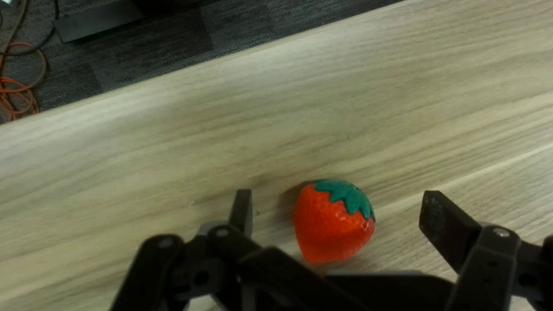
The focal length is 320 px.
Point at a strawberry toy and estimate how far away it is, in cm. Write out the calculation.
Location: (335, 221)
Endpoints: (329, 179), (338, 260)
Size in the image = √((338 − 329)² + (260 − 179)²) = 81 px
True size ≈ 4.5 cm
Distance from the camera = focal length × true size / size in the image = 320 × 4.5 / 81 = 17.8 cm
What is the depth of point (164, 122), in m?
0.171
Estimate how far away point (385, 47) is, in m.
0.190
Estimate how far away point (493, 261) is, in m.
0.092
